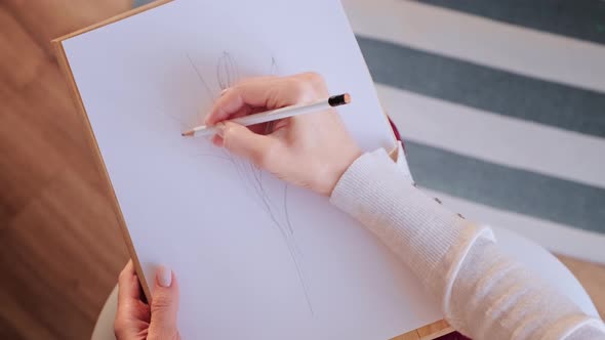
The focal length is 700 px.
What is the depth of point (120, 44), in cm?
73.8
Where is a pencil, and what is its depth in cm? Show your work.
Location: (276, 114)
Edges: (182, 134), (350, 97)
Apparent size = √((350 - 182)² + (134 - 97)²) = 172 px
True size ≈ 16.5 cm
Distance = focal length × true size / apparent size = 700 × 16.5 / 172 = 67.2 cm
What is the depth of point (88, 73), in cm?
73.7
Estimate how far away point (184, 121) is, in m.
0.739
